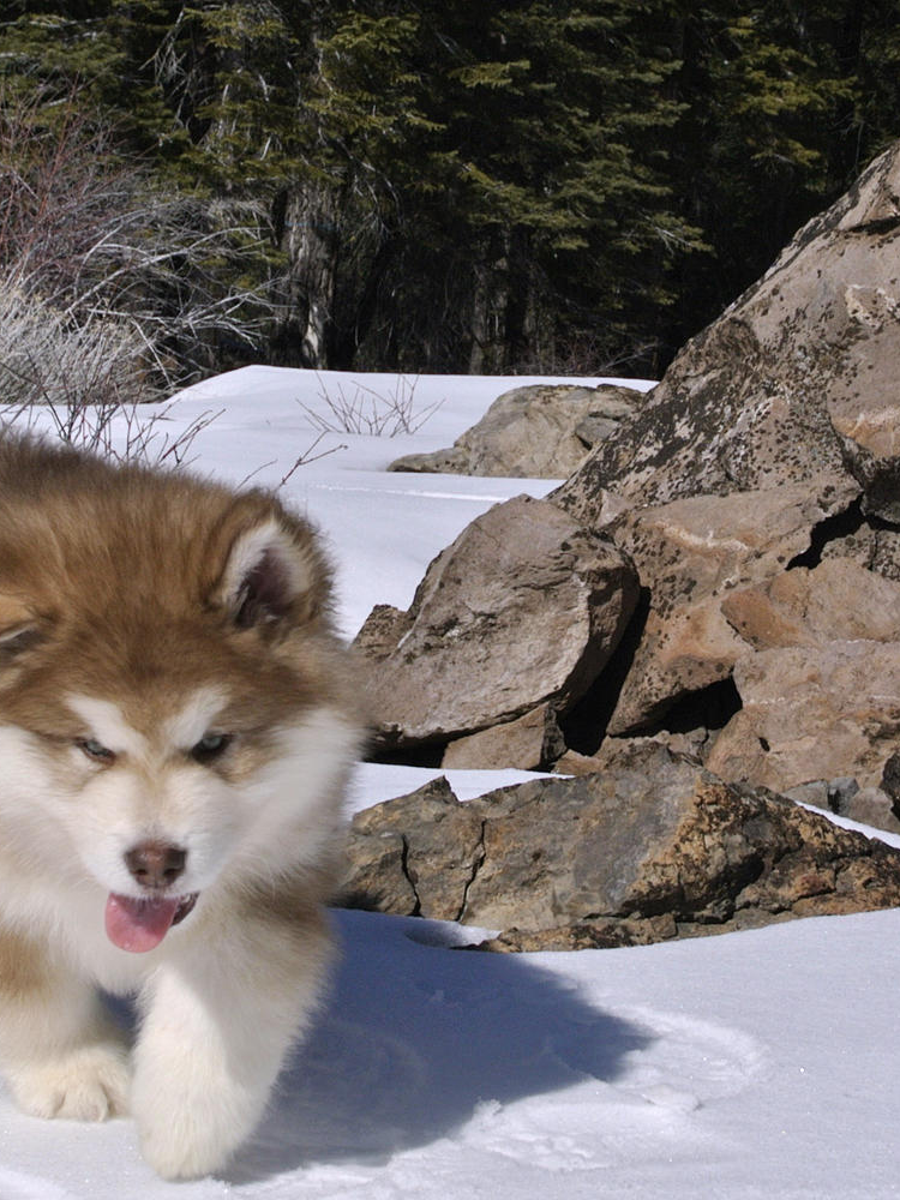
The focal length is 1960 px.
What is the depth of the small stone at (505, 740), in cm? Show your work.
Edge pixels: (440, 766), (556, 717)
True span ≈ 38.0 cm
Span in pixels = √((556 − 440)² + (766 − 717)²) = 126 px
Distance from the camera = focal length × true span ÷ span in pixels = 1960 × 38.0 ÷ 126 = 591.1 cm
